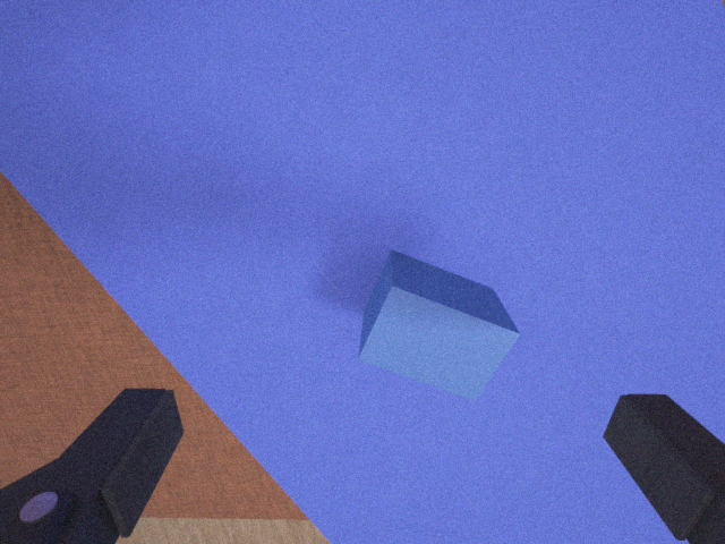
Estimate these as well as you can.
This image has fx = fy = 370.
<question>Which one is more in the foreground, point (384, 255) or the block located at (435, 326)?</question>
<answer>The block located at (435, 326).</answer>
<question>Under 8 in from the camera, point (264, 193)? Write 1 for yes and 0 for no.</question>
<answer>1</answer>
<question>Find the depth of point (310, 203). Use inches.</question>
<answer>5.9 in.</answer>
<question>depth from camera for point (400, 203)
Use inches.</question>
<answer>5.8 in.</answer>
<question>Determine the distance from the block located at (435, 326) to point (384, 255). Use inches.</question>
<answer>1.6 in.</answer>
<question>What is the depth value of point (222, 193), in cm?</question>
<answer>14.9 cm.</answer>
